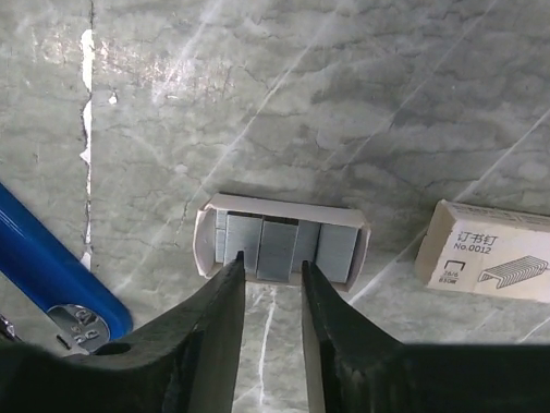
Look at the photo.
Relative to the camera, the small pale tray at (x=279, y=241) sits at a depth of 0.153 m.
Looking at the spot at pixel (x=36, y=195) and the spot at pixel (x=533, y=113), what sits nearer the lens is the spot at pixel (x=533, y=113).
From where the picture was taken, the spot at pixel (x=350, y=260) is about 0.156 m away.
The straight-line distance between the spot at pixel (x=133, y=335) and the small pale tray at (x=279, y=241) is 0.077 m.
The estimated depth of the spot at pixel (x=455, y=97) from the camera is 0.135 m.
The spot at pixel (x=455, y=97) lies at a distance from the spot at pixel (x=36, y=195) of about 0.154 m.
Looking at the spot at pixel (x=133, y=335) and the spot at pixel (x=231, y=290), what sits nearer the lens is the spot at pixel (x=133, y=335).
